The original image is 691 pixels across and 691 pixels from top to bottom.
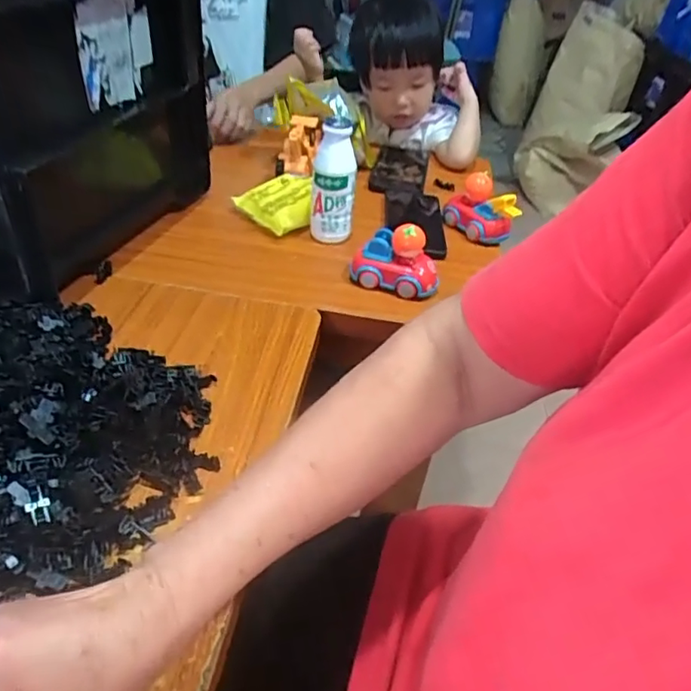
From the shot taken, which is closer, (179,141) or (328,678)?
(328,678)

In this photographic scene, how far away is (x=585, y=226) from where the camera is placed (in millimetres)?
272

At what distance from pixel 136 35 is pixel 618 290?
0.56 meters

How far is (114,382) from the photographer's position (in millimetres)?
452

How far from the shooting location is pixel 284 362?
1.748 feet

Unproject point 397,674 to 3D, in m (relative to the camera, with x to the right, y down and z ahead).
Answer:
(0.035, 0.226, 0.386)

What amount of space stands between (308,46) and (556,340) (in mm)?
750

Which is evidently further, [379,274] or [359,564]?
[379,274]

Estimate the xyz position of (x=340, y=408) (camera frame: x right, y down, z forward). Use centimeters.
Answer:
(-0.3, 3.8, 33.6)

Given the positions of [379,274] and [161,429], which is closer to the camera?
[161,429]

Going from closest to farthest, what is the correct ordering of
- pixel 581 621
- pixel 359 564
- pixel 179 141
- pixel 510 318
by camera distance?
1. pixel 581 621
2. pixel 510 318
3. pixel 359 564
4. pixel 179 141

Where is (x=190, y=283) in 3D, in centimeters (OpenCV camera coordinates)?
(-16.8, -6.8, 61.2)

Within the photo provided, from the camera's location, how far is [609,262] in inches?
10.01

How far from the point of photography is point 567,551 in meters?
0.23

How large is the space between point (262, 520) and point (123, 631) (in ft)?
0.27

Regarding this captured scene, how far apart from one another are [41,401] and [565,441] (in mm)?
349

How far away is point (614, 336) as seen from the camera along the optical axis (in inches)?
10.33

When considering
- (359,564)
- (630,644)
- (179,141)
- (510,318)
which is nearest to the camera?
(630,644)

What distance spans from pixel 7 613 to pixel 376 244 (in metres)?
0.48

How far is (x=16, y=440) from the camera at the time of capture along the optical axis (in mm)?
381

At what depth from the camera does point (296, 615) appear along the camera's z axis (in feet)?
1.67

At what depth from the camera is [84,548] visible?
14.22 inches

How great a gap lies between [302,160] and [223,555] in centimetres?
63.1
